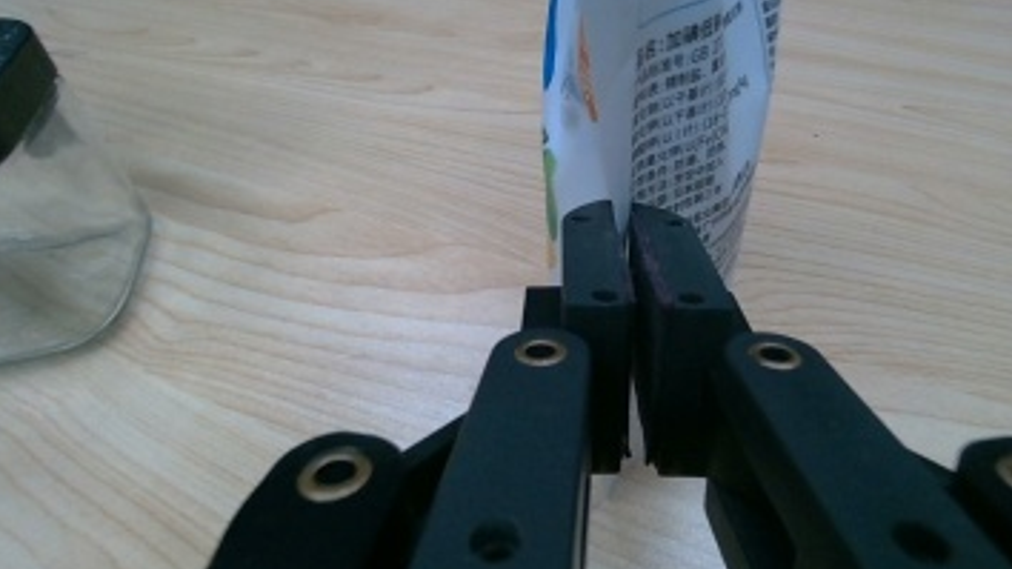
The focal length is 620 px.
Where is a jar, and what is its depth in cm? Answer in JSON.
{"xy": [35, 224], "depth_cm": 22.7}
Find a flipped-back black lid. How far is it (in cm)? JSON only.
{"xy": [10, 67], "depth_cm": 17.1}
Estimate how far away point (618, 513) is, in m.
0.156
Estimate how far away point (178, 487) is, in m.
0.164
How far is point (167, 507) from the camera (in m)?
0.161
